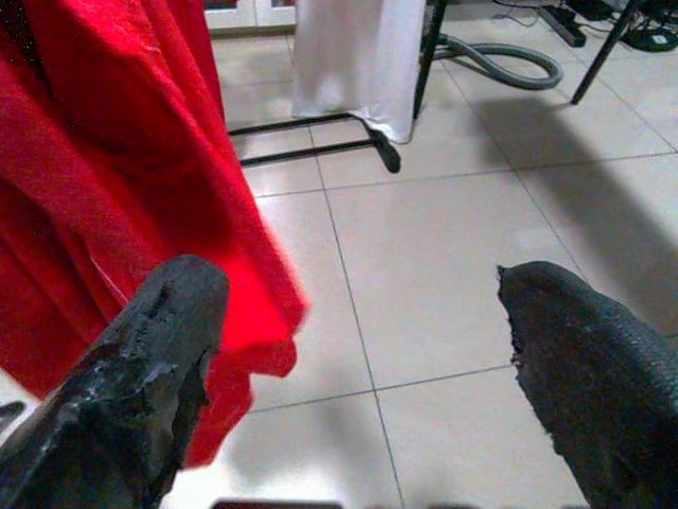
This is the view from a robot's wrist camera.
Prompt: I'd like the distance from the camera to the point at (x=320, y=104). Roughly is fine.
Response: 115 cm

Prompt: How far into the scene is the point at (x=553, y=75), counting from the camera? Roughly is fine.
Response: 131 cm

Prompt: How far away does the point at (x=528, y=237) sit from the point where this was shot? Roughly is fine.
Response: 96 cm

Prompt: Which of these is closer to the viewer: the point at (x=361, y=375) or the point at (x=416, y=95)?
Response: the point at (x=361, y=375)

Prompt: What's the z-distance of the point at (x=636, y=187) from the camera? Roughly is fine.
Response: 105 cm

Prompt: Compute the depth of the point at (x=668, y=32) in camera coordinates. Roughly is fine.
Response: 145 cm

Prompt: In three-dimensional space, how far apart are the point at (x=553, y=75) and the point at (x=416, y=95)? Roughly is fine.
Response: 51 cm

